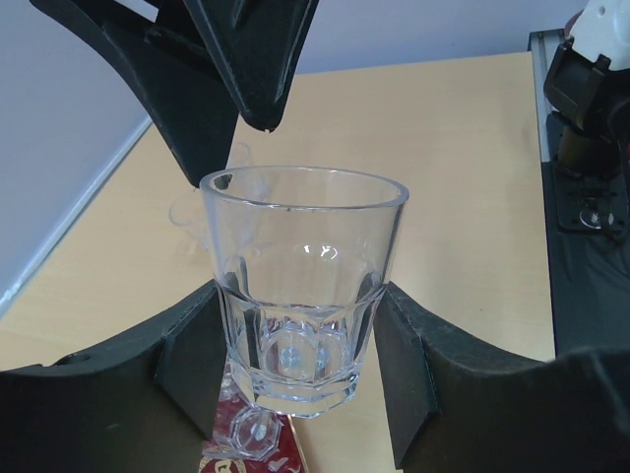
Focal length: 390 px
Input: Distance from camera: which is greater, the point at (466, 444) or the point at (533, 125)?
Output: the point at (533, 125)
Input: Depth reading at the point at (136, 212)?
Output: 620 mm
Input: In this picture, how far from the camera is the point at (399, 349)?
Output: 101 mm
